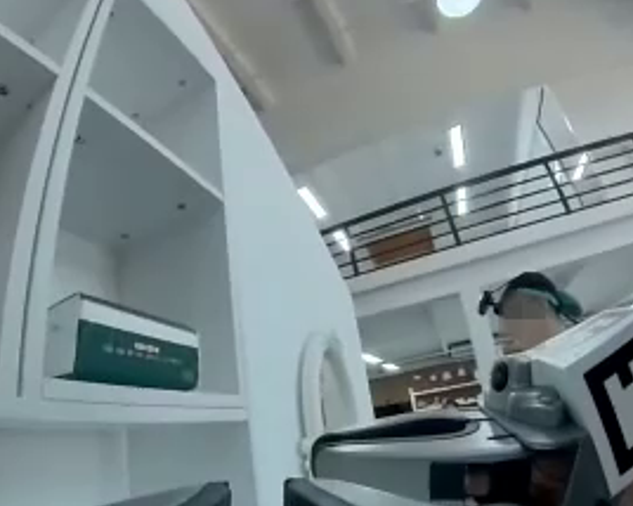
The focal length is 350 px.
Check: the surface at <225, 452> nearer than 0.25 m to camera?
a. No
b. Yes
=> a
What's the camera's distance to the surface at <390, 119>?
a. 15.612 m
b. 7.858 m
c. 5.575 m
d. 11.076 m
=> c
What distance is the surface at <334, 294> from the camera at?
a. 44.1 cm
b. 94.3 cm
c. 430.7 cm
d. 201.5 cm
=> d
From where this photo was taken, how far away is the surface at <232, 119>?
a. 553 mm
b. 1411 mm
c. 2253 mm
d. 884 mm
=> b
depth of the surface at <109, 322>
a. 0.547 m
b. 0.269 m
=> b
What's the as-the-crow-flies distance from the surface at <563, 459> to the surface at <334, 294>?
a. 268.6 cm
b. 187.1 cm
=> b
